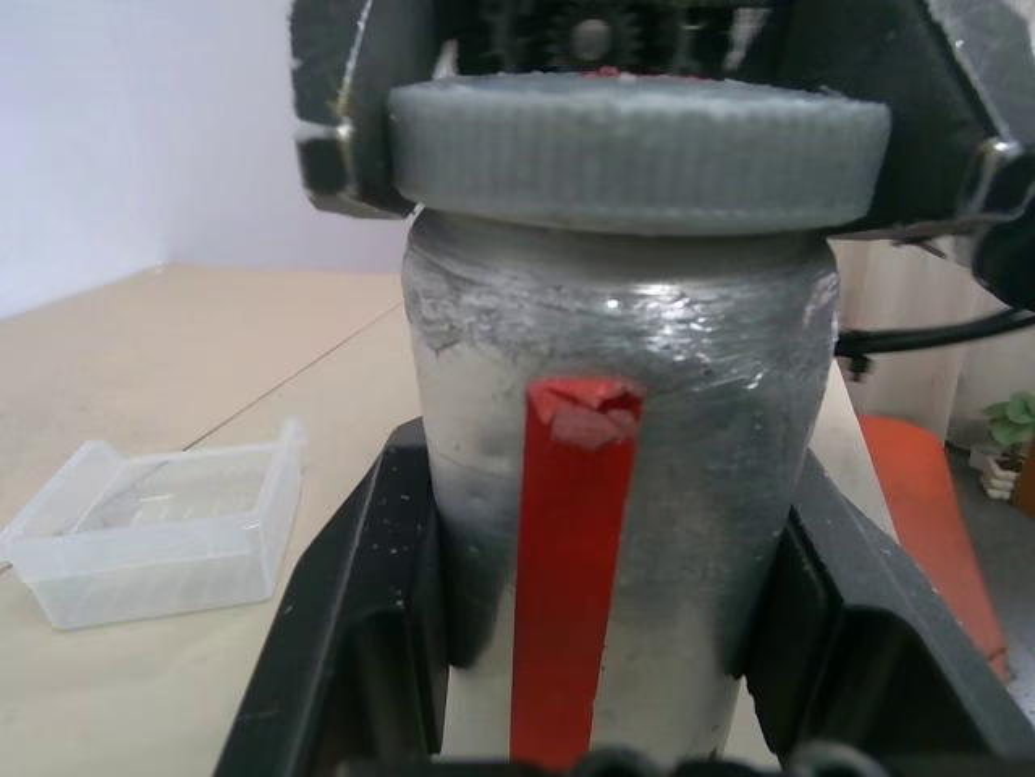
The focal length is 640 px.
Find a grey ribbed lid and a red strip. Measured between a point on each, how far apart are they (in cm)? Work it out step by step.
Grey ribbed lid: at (691, 141), depth ≈ 5.0 cm
Red strip: at (579, 505), depth ≈ 5.6 cm
Offset in the image plane ≈ 3.1 cm
Depth offset = 5.6 - 5.0 = 0.6 cm
Total distance = √(offset in the image plane² + depth offset²) = √(3.1² + 0.6²) = 3.2 cm
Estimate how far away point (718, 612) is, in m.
0.07
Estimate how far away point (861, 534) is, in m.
0.07
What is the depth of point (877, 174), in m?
0.06
